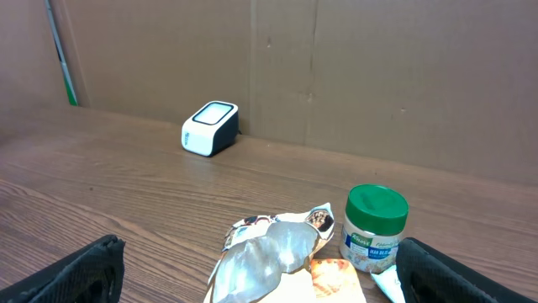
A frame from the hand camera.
the orange packet at [334, 279] above/below tool axis (wrist cam): 16.3 centimetres down
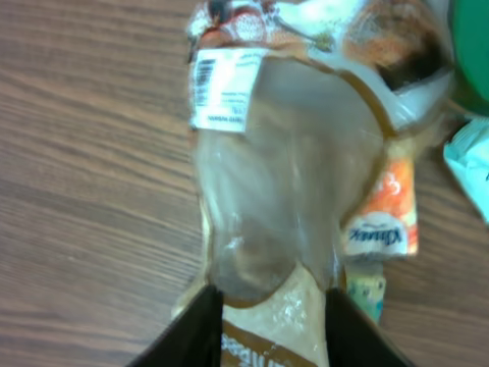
the white printed label at [227, 66] above/below tool axis (wrist cam): 5.9 centimetres up
